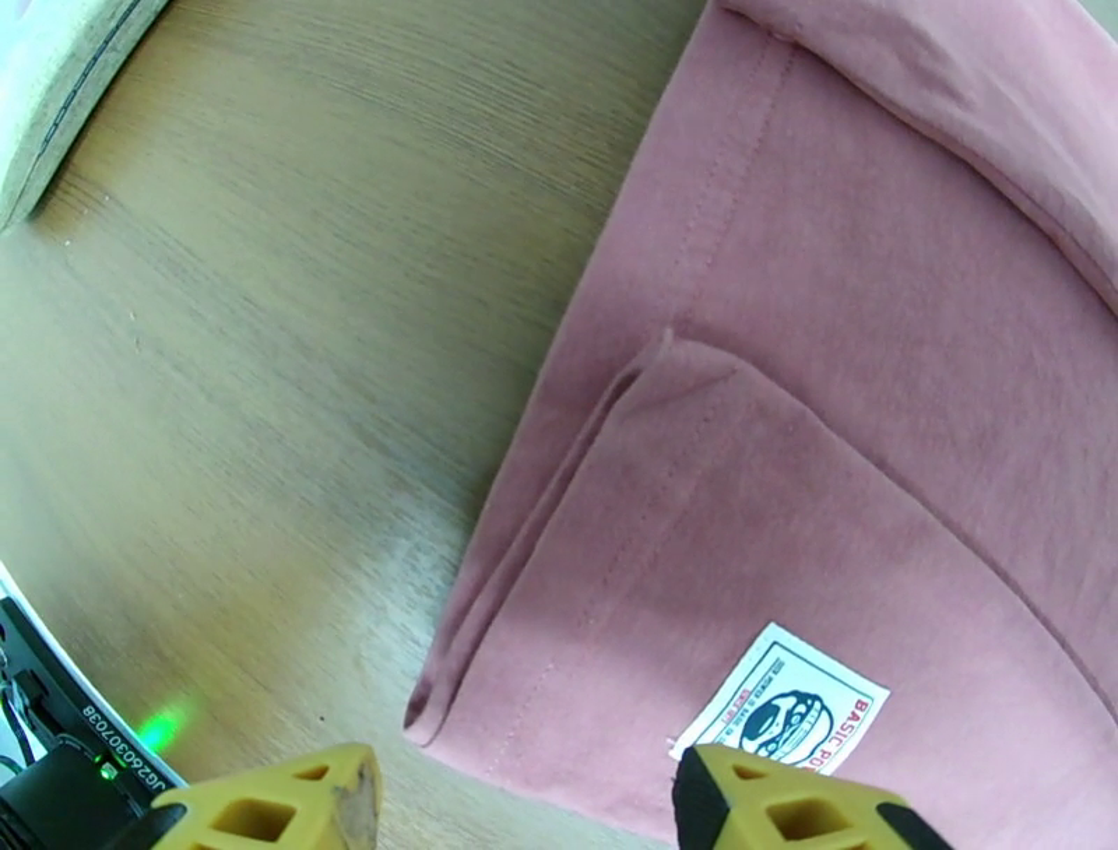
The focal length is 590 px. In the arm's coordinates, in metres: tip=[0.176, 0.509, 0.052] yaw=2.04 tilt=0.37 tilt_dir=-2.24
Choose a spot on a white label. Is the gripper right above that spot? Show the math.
White label: at (777, 712)
Spot straight below the gripper: (578, 661)
Offset right in the picture ≈ 0.047 m
Offset up in the picture ≈ -0.013 m
Picture right, in the arm's axes = (cos(yaw), sin(yaw)) = (cos(2.04), sin(2.04)) = (-0.452, 0.892)
Picture up, in the arm's axes = (-sin(yaw), cos(yaw)) = (-0.892, -0.452)
Move = offset right * picture right + offset up * picture up = 0.047 * (-0.452, 0.892) + (-0.013) * (-0.892, -0.452) = (-0.010, 0.048) m
Goal = tip + move = (0.176, 0.509) + (-0.010, 0.048) = (0.166, 0.557) m
Length of the move = sqrt((-0.010)^2 + 0.048^2) = 0.049 m
Lined up (within 0.02 m)? 0.049 >= 0.02, so no
